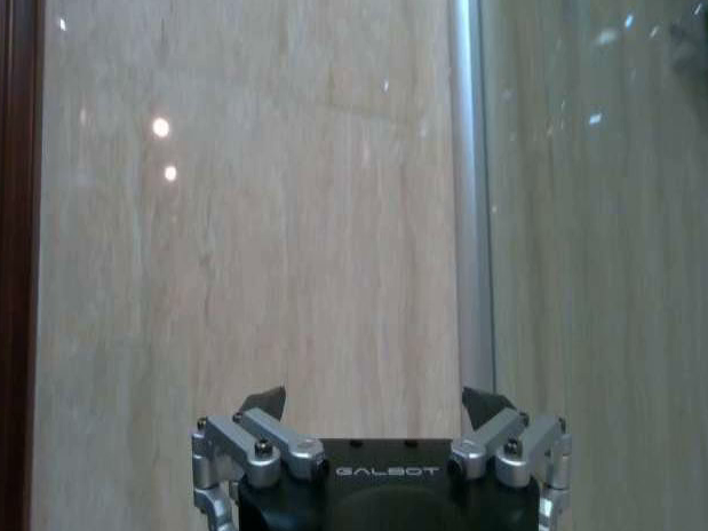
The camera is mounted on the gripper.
Input: Point to a metal post.
Output: column 470, row 189
